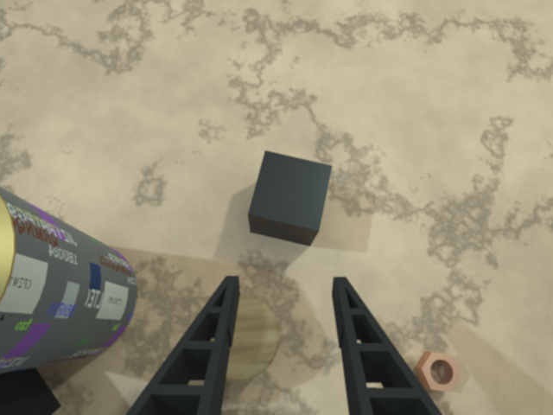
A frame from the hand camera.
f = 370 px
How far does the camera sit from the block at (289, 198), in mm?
The block at (289, 198) sits about 202 millimetres away.

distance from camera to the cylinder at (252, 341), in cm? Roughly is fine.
That's 18 centimetres.

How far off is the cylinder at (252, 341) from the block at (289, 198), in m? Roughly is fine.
Approximately 0.07 metres.

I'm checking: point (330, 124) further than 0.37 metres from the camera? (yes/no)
no

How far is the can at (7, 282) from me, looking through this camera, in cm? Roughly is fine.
I'd say 11 centimetres.

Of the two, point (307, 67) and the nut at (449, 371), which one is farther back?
Point (307, 67) is further.

